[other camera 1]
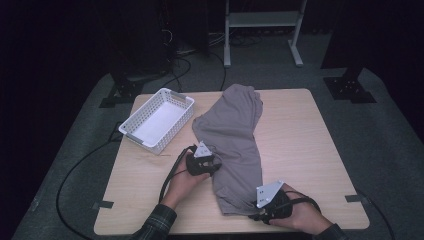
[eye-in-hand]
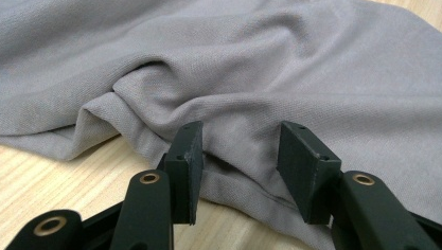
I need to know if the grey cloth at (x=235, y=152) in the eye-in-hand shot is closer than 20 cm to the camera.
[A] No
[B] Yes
[B] Yes

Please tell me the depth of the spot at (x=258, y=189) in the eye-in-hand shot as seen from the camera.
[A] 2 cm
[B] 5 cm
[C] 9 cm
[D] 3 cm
[C] 9 cm

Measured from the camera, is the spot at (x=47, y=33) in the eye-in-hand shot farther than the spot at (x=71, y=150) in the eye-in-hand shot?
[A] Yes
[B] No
[A] Yes

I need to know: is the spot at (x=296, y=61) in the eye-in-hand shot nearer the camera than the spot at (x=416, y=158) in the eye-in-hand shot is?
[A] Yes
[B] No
[B] No

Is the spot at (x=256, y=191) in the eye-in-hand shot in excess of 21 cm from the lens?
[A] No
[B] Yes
[A] No

